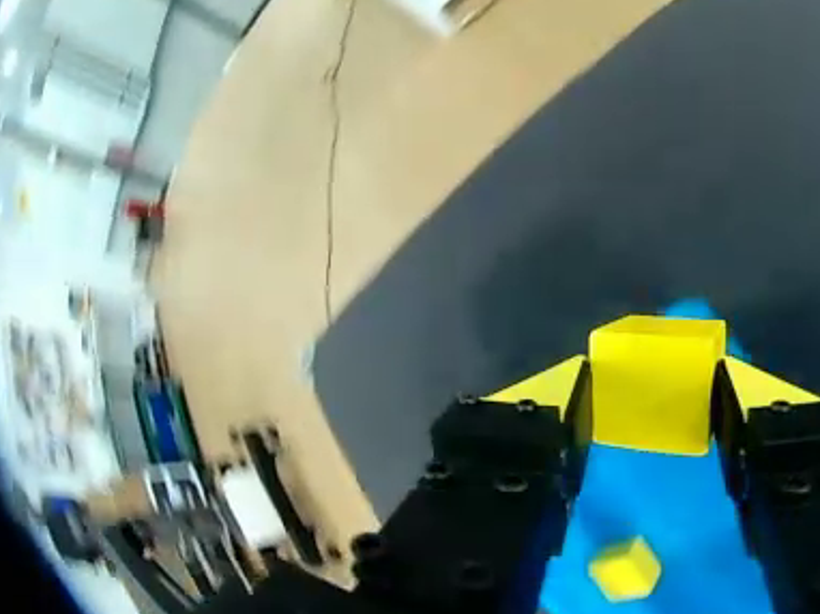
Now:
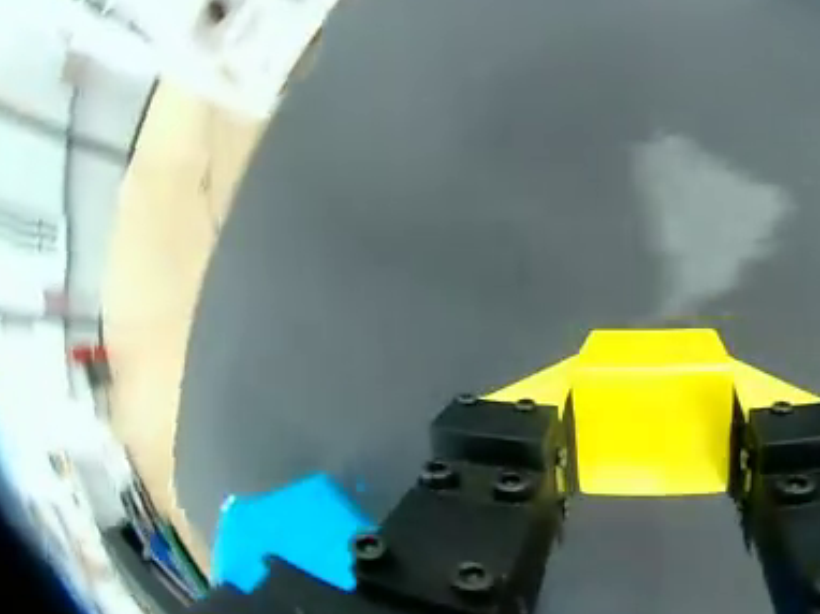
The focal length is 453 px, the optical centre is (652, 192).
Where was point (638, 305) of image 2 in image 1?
out of view
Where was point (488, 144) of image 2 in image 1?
out of view
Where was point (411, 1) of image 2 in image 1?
out of view
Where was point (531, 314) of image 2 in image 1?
out of view
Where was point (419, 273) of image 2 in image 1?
out of view
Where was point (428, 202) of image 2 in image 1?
out of view
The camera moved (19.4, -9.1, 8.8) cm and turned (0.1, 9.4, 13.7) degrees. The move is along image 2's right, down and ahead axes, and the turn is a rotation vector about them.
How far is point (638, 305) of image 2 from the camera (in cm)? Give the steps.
Match in image 1: out of view, so can't triangulate
Estimated depth ~ 16.9 cm
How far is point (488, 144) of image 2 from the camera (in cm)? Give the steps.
Match in image 1: out of view, so can't triangulate
Estimated depth ~ 18.8 cm
